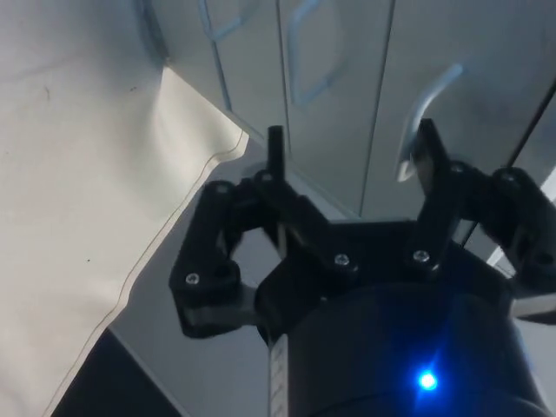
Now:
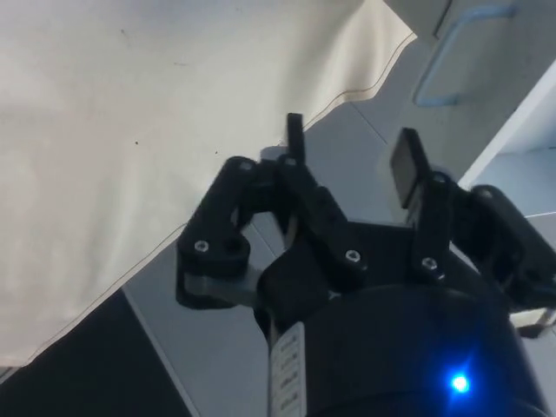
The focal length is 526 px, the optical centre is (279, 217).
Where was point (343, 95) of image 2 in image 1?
[214, 158]
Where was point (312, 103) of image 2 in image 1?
[175, 182]
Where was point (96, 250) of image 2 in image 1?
out of view
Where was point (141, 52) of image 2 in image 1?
out of view
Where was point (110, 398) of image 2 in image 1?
out of view
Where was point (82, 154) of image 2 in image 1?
out of view
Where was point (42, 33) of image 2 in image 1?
out of view
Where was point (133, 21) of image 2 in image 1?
out of view
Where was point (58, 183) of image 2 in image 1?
out of view
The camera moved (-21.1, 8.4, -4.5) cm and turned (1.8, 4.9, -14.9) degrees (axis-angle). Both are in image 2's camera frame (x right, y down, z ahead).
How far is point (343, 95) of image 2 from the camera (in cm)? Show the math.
Same point in image 1: (214, 158)
Lens distortion: small
Without the rotation = (214, 158) rotated by (-1.8, -4.9, 14.9) degrees = (184, 153)
Disparity in x = 184 - 343 = -159 px
Pixels from centre = 184 - 279 = -95 px
Depth = (focal length · move right - pixels from centre · move ahead) / disparity = (526 · (-21.1) - (-95) · (-4.5)) / (-159) = (-11098.6 - 427.5) / (-159) = -11526.1 / (-159) = 72.5 cm
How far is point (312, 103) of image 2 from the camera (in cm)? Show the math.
Same point in image 1: (175, 182)
Lens distortion: small
Without the rotation = (175, 182) rotated by (-1.8, -4.9, 14.9) degrees = (139, 166)
Disparity in x = 139 - 312 = -173 px
Pixels from centre = 139 - 279 = -140 px
Depth = (focal length · move right - pixels from centre · move ahead) / disparity = (526 · (-21.1) - (-140) · (-4.5)) / (-173) = (-11098.6 - 630) / (-173) = -11728.6 / (-173) = 67.8 cm
